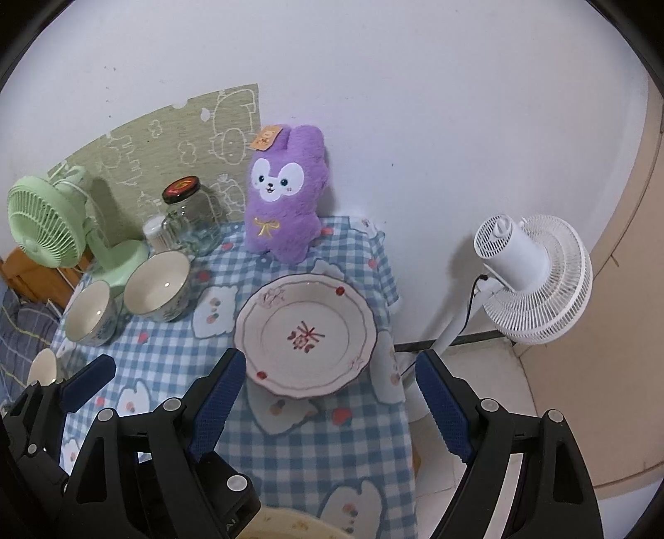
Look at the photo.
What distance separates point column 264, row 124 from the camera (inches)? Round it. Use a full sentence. The distance from the camera to point column 264, row 124 is 14 in.
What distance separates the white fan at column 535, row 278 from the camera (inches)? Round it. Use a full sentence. The distance from the camera to the white fan at column 535, row 278 is 15 in.
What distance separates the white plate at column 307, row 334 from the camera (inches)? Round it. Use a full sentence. The distance from the camera to the white plate at column 307, row 334 is 13 in.
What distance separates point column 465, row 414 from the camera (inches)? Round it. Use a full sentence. The distance from the camera to point column 465, row 414 is 3 in.
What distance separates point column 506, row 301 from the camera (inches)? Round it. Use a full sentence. The distance from the camera to point column 506, row 301 is 18 in.
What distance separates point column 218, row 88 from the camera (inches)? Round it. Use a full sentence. The distance from the camera to point column 218, row 88 is 11 in.
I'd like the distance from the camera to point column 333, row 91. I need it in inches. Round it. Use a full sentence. As far as I can tell, point column 333, row 91 is 13 in from the camera.
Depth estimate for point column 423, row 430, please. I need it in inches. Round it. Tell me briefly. Point column 423, row 430 is at a depth of 34 in.
